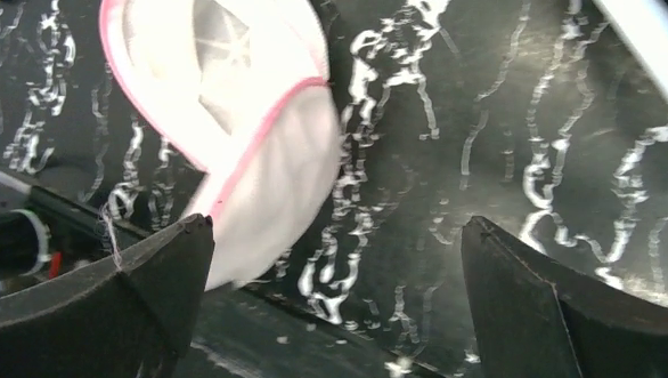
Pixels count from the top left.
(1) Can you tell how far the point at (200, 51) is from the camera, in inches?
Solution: Approximately 15.0 in.
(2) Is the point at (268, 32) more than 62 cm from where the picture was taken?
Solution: no
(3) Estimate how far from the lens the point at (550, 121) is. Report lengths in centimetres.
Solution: Roughly 29.9 cm.
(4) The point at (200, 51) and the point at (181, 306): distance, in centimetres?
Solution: Approximately 29.6 cm.
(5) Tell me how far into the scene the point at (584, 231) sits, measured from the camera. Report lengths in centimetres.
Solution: The camera is 29.9 cm from the point at (584, 231).
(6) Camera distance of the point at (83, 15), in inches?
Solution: Roughly 18.0 in.
